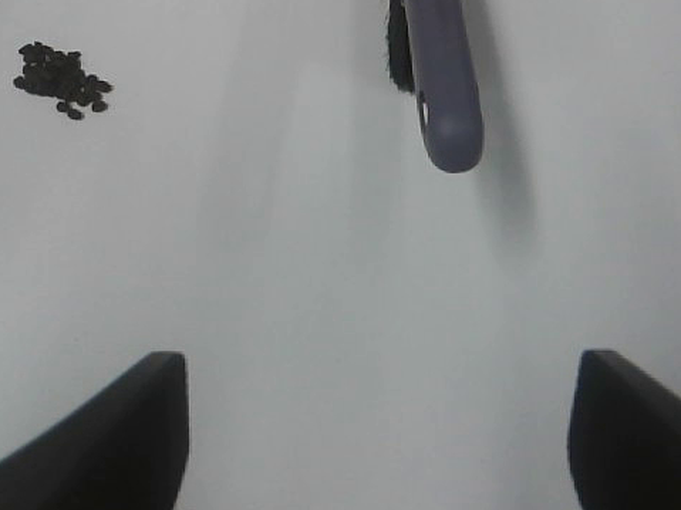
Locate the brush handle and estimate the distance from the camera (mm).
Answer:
(428, 29), 325 mm

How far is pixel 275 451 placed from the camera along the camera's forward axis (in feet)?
1.316

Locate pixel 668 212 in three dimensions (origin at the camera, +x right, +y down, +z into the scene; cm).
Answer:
(20.1, -2.6, 42.6)

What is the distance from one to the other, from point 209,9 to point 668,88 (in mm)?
331

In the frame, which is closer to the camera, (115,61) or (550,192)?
(550,192)

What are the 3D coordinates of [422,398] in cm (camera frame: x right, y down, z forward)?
(4.6, 8.0, 40.2)

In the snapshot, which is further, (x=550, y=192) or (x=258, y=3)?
(x=258, y=3)

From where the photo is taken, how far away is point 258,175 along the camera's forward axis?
18.40 inches

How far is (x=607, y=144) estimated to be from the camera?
1.472 ft

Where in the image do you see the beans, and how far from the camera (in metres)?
(60, 78), 0.511 metres

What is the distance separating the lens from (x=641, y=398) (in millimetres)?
98

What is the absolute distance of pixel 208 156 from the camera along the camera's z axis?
0.477 m

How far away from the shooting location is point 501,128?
462 mm

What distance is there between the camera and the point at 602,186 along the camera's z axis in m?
0.437

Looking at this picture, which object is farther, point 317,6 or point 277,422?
point 317,6

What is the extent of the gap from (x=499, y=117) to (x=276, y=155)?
15.1cm

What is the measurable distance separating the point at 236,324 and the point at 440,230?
13.6 centimetres

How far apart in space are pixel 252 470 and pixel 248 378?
50 millimetres

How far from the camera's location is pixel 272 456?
0.400m
